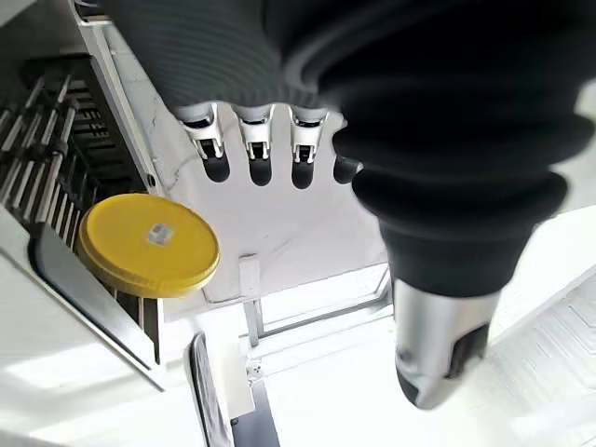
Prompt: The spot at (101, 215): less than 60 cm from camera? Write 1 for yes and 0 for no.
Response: 1

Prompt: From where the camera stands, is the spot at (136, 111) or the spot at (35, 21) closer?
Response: spot at (35, 21)

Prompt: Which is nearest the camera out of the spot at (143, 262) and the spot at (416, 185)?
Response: spot at (416, 185)

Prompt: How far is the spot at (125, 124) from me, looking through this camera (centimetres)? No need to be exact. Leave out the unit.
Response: 48

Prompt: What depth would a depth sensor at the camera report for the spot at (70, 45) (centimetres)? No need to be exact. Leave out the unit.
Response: 37

